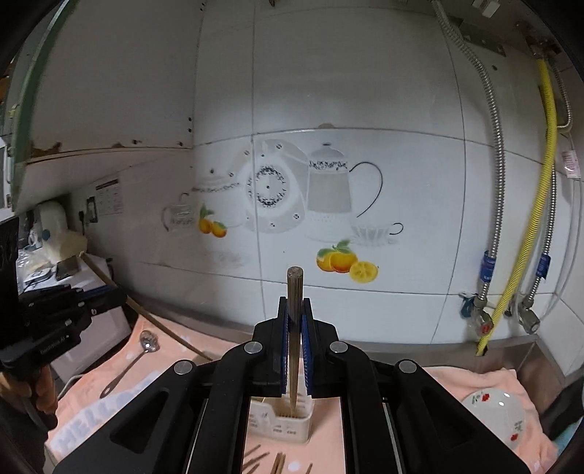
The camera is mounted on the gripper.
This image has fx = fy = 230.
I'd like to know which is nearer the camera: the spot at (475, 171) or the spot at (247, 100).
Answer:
The spot at (475, 171) is the nearer one.
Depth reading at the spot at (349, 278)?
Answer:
It's roughly 348 mm from the lens.
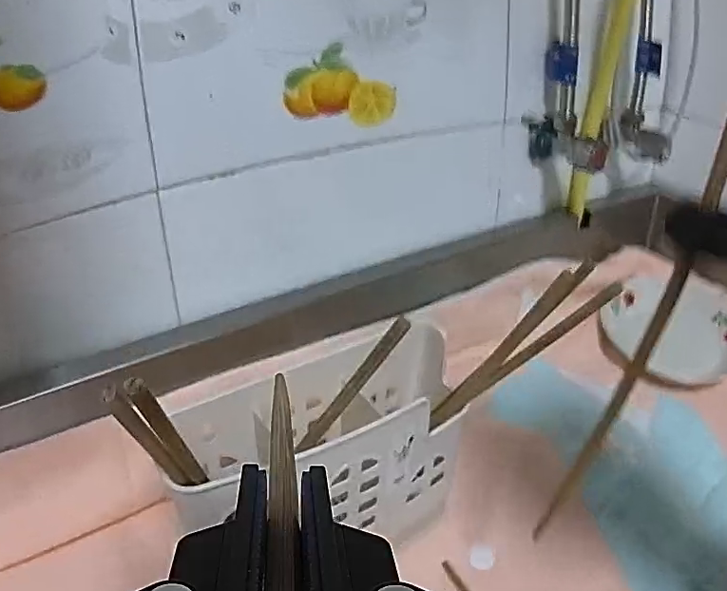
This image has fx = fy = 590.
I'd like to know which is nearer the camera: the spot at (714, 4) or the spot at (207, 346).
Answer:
The spot at (207, 346) is the nearer one.
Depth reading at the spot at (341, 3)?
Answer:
It's roughly 386 mm from the lens.
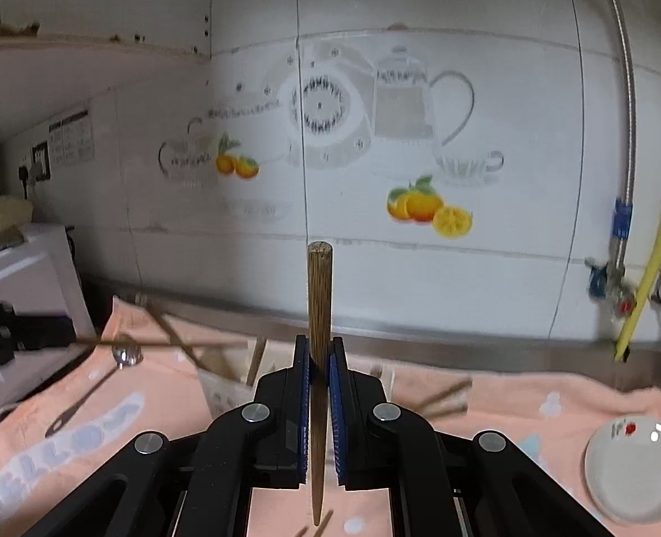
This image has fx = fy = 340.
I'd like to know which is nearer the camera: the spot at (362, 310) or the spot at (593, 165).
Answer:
The spot at (593, 165) is the nearer one.
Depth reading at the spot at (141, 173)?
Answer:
It's roughly 464 mm from the lens.
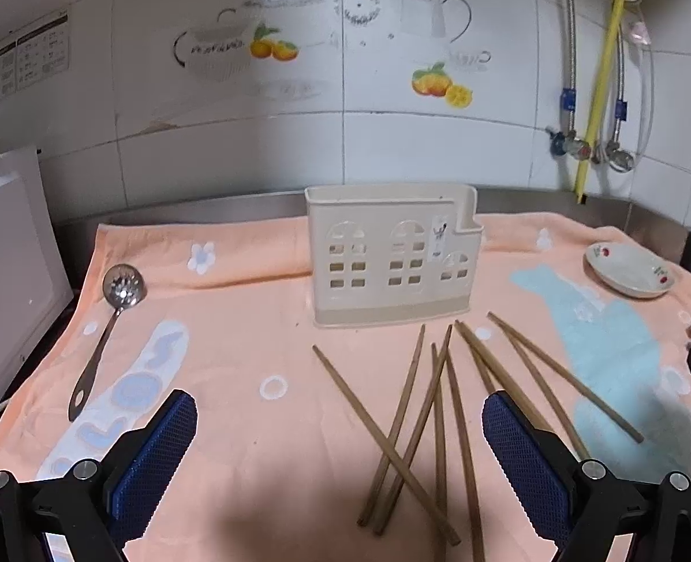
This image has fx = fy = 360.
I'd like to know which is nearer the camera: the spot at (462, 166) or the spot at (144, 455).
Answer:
The spot at (144, 455) is the nearer one.
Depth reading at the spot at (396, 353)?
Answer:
It's roughly 349 mm from the lens.
